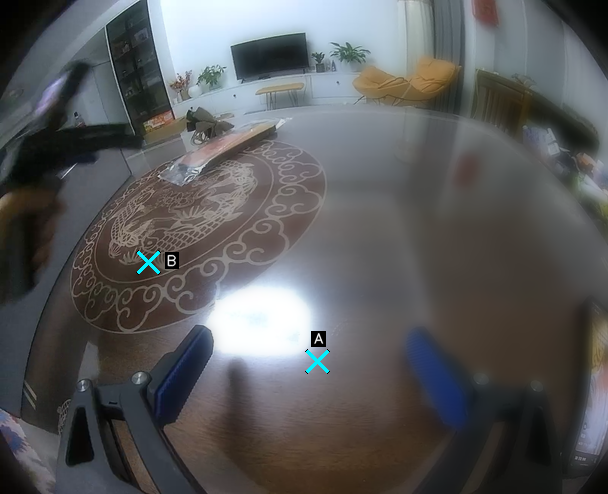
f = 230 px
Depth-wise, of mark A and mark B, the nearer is mark A.
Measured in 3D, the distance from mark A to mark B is one hundred seventy-three millimetres.
